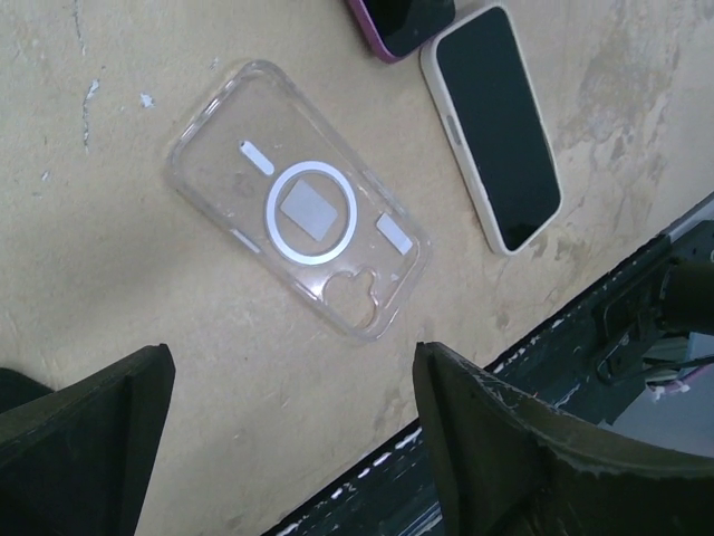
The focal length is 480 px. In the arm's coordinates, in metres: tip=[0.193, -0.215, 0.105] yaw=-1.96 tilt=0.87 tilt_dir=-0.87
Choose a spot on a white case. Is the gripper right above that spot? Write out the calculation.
White case: pixel (428, 53)
Where the gripper would land: (204, 307)
Offset right in the image ≈ 0.127 m
Offset up in the image ≈ 0.139 m
Image right, in the arm's axes = (cos(yaw), sin(yaw)) = (cos(-1.96), sin(-1.96)) = (-0.379, -0.925)
Image up, in the arm's axes = (-sin(yaw), cos(yaw)) = (0.925, -0.379)
Move = offset right · image right + offset up · image up = 0.127 · (-0.379, -0.925) + 0.139 · (0.925, -0.379) = (0.080, -0.170) m
Goal = tip + move = (0.193, -0.215) + (0.080, -0.170) = (0.273, -0.385) m
Length of the move = √(0.080² + (-0.170)²) = 0.188 m
Lined up (within 0.02 m)? 0.188 ≥ 0.02, so no
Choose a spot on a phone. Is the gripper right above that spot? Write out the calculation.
Phone: pixel (471, 58)
Where the gripper would land: (204, 307)
Offset right in the image ≈ 0.158 m
Offset up in the image ≈ 0.140 m
Image right, in the arm's axes = (cos(yaw), sin(yaw)) = (cos(-1.96), sin(-1.96)) = (-0.379, -0.925)
Image up, in the arm's axes = (-sin(yaw), cos(yaw)) = (0.925, -0.379)
Move = offset right · image right + offset up · image up = 0.158 · (-0.379, -0.925) + 0.140 · (0.925, -0.379) = (0.070, -0.199) m
Goal = tip + move = (0.193, -0.215) + (0.070, -0.199) = (0.263, -0.414) m
Length of the move = √(0.070² + (-0.199)²) = 0.211 m
Lined up (within 0.02 m)? 0.211 ≥ 0.02, so no
